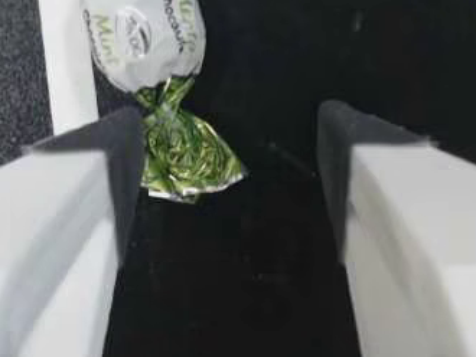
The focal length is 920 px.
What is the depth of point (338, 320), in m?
0.17
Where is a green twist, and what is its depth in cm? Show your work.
Position in the image: (191, 163)
Opposite edges: (149, 88), (201, 192)
Size in pixels = √((201 - 149)² + (192 - 88)²) = 116 px
True size ≈ 2.0 cm
Distance from the camera = focal length · true size / size in pixels = 920 · 2.0 / 116 = 15.9 cm
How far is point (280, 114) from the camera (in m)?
0.17
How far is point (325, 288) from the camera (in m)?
0.17
